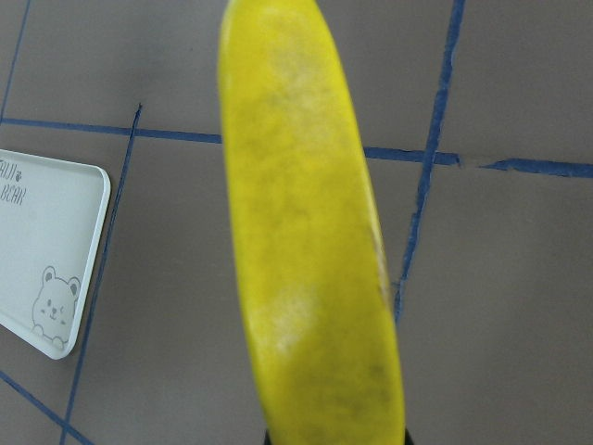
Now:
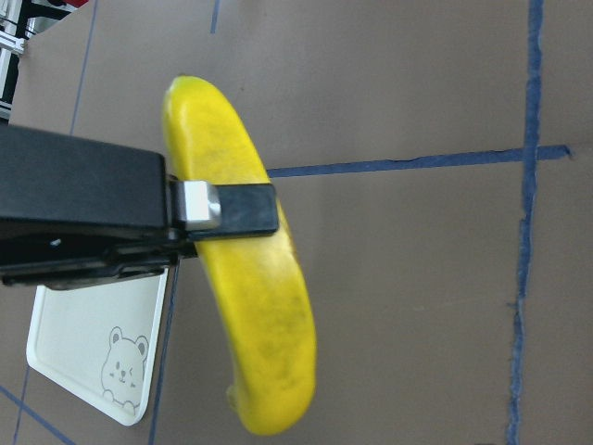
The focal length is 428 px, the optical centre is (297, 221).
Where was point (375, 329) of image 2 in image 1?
hidden
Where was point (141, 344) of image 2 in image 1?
[73, 285]
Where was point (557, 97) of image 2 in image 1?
[458, 111]
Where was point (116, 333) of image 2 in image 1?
[49, 272]
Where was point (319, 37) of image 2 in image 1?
hidden
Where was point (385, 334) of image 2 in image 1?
hidden
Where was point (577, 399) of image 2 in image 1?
[431, 363]
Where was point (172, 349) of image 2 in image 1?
[103, 293]
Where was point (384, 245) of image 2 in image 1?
hidden
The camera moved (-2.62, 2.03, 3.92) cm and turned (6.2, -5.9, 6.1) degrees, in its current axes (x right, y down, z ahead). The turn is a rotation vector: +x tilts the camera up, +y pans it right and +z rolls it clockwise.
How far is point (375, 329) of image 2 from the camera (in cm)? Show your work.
Same point in image 1: hidden, so can't triangulate
Depth ≈ 36.4 cm
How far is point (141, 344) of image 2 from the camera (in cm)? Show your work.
Same point in image 1: (73, 285)
Lens distortion: small
With the camera's turn undone = (73, 285) rotated by (-6.2, 5.9, -6.1) degrees = (132, 350)
Shift in x = 132 - 141 = -9 px, too small to triangulate
Depth ≈ 56.7 cm
